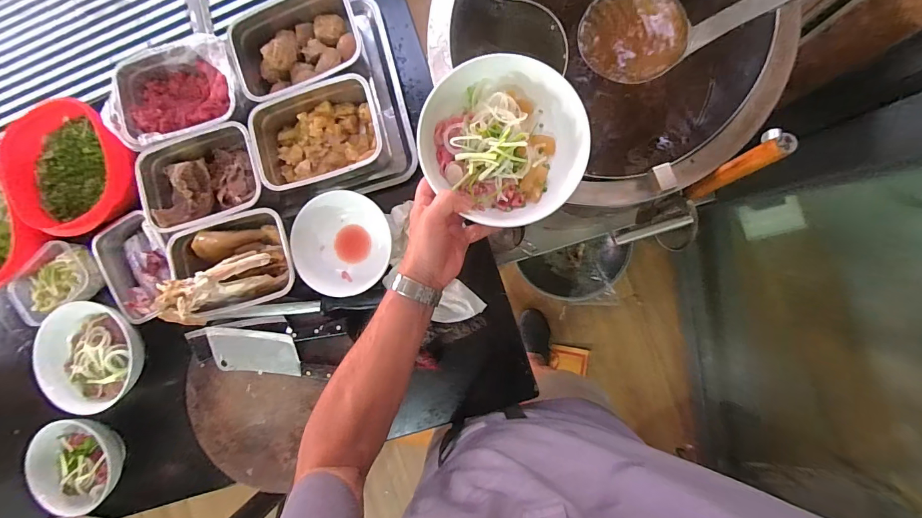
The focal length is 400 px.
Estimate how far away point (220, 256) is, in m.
0.63
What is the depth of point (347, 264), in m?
0.67
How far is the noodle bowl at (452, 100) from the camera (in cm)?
47.3
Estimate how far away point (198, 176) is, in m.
0.66
